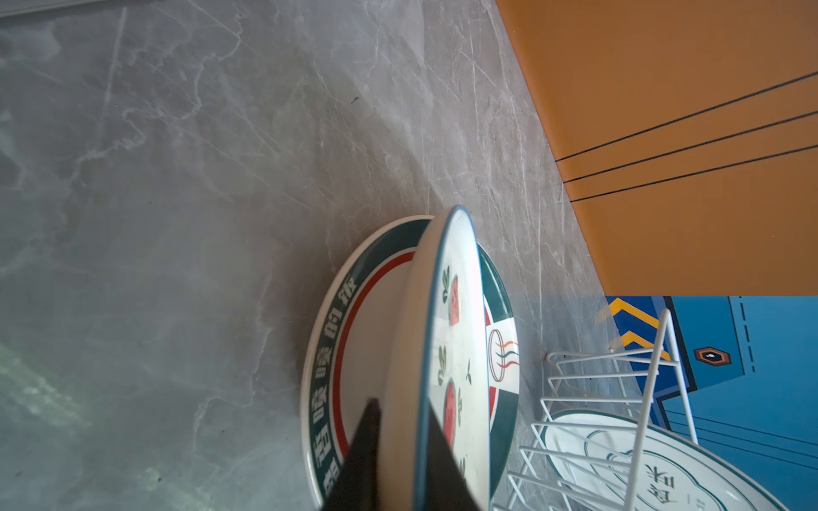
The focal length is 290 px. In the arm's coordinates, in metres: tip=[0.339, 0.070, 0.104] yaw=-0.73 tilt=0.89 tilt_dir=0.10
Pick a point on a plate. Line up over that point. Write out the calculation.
Plate: at (686, 477)
Where the gripper would land: (319, 379)
Offset right in the image ≈ 0.282 m
Offset up in the image ≈ -0.103 m
Image right, in the arm's axes = (cos(yaw), sin(yaw)) = (cos(-0.73), sin(-0.73)) = (0.745, -0.667)
Image up, in the arm's axes = (-sin(yaw), cos(yaw)) = (0.667, 0.745)
Move = offset right × image right + offset up × image up = 0.282 × (0.745, -0.667) + (-0.103) × (0.667, 0.745) = (0.141, -0.265) m
Target = tip + move = (0.339, 0.070) + (0.141, -0.265) = (0.480, -0.195) m
Distance to move = √(0.141² + (-0.265)²) = 0.300 m
Lined up before the move (within 0.02 m)? 0.300 ≥ 0.02, so no
